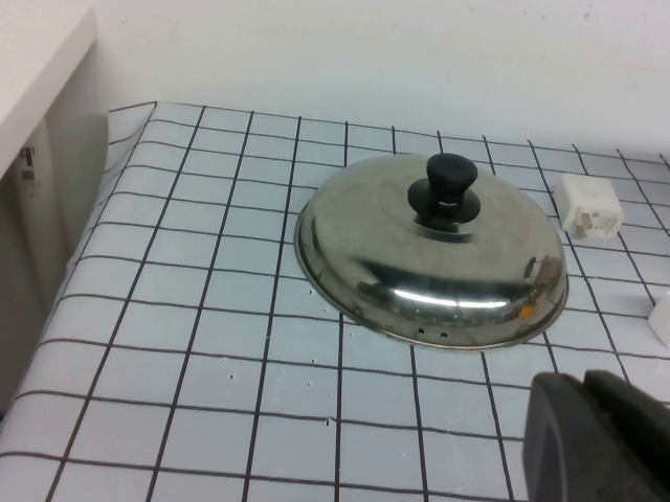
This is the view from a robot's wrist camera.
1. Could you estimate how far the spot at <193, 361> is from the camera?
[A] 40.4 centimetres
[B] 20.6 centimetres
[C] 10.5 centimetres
[A]
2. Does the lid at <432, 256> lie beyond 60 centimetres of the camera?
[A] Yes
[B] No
[B]
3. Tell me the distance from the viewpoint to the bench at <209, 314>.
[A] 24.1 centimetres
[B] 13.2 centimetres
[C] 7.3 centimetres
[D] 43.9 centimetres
[D]
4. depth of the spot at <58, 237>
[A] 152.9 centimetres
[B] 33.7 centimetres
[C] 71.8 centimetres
[C]
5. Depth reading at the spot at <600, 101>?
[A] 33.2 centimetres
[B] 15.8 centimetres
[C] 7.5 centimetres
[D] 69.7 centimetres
[D]
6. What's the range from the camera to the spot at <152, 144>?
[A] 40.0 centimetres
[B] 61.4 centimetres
[B]
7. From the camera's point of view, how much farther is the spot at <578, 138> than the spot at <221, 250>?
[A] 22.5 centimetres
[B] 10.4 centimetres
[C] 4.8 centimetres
[A]
